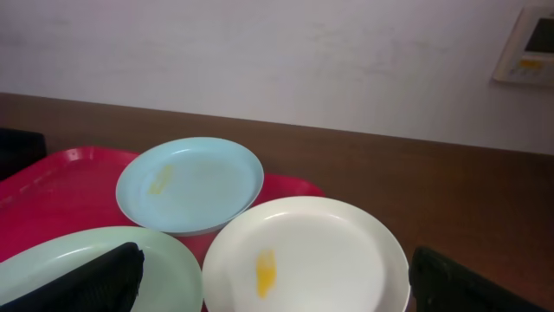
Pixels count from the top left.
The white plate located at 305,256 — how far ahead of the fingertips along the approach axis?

146 millimeters

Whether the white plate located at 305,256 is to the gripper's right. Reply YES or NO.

YES

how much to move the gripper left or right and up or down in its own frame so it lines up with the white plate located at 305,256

right 30 millimeters, down 141 millimeters

